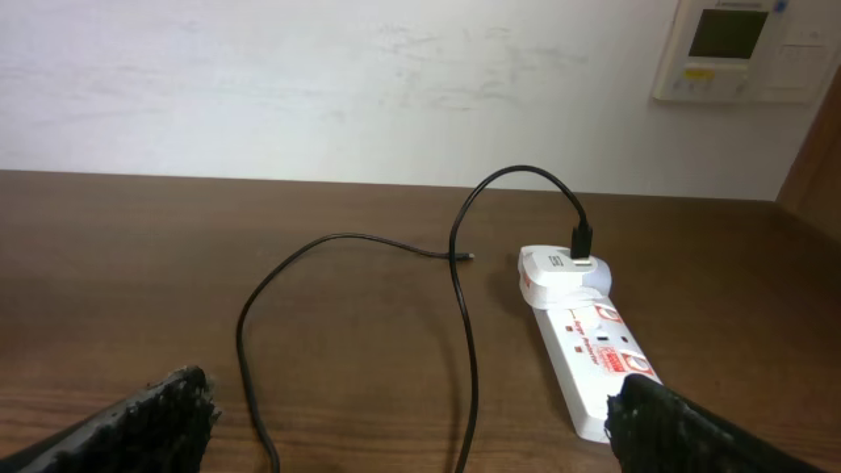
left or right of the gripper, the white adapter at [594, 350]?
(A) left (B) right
(B) right
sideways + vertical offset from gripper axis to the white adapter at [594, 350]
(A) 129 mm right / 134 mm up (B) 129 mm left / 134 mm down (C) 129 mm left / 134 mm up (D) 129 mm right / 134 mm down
(D) 129 mm right / 134 mm down
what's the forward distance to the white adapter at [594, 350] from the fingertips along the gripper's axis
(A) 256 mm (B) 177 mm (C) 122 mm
(B) 177 mm
